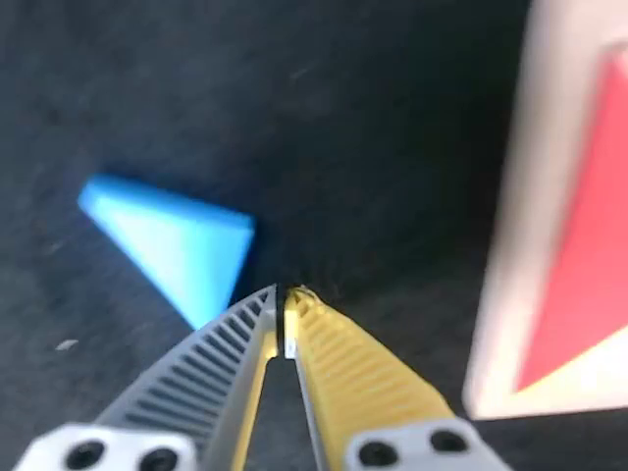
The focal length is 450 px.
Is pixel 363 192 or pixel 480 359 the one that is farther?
pixel 480 359

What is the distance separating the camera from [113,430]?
0.07 meters

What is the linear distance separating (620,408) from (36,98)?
0.599 ft

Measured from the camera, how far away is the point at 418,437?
73mm

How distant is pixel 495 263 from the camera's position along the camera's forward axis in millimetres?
111

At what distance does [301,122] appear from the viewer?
9.0 centimetres

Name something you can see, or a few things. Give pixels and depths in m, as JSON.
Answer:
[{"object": "light blue triangle", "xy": [172, 236], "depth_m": 0.098}, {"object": "black cloth", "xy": [323, 108], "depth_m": 0.089}, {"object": "tray", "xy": [536, 197], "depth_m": 0.098}]

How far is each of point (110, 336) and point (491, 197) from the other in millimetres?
100

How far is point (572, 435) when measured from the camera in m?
0.15

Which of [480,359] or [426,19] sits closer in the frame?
[426,19]

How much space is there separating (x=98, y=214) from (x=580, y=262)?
110 mm

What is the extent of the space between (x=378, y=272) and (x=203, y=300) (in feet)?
0.14

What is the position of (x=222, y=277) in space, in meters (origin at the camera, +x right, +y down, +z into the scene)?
(-0.019, 0.011, 0.104)

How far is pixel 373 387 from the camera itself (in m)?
0.09

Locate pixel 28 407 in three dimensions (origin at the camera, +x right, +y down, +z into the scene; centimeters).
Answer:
(-7.9, 5.1, 12.9)

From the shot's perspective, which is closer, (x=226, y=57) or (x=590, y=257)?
(x=226, y=57)

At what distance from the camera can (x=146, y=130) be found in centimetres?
8.9

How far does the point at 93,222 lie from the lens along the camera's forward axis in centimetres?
9.9
